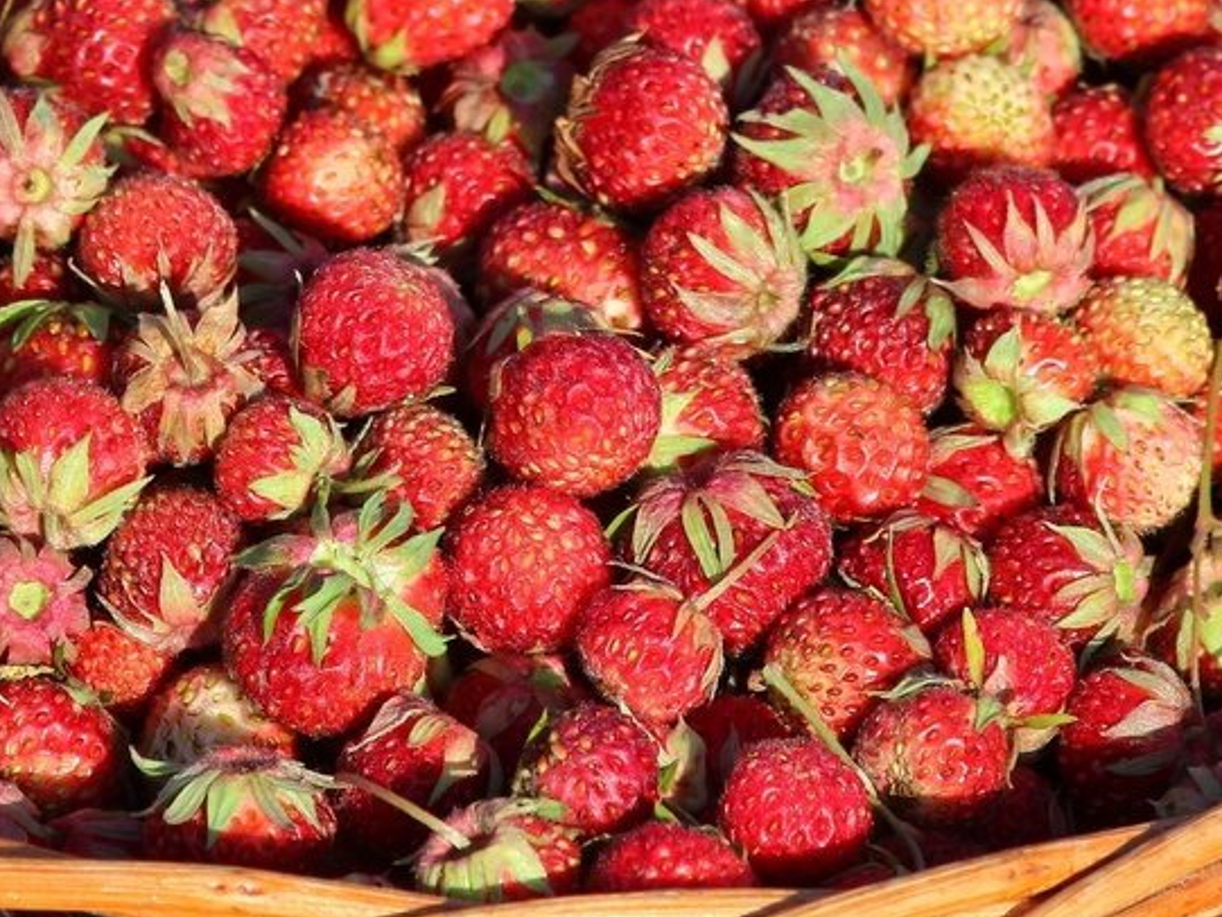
**Give me the direct distance from the pile of berries at [631, 245] to the wild strawberry at [333, 622]. Answer in millimetres.**
46

**Quick one: depth of the surface at [1062, 507] (millimetres)?**
357

**From this vantage point, how far off is the pile of berries at [631, 245] (millimetres)?**
363

**Depth estimate for the wild strawberry at [333, 622], please. Answer in millimetres.**
334

